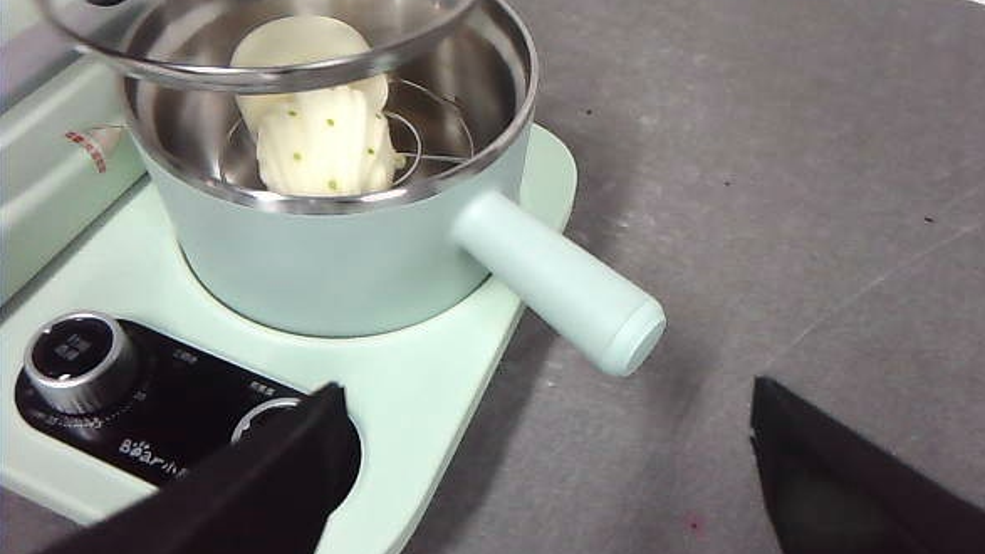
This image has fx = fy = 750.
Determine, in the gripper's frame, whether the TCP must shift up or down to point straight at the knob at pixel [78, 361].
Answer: down
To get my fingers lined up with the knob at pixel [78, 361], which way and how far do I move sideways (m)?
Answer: left by 0.168 metres
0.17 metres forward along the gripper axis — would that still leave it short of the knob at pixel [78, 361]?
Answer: no
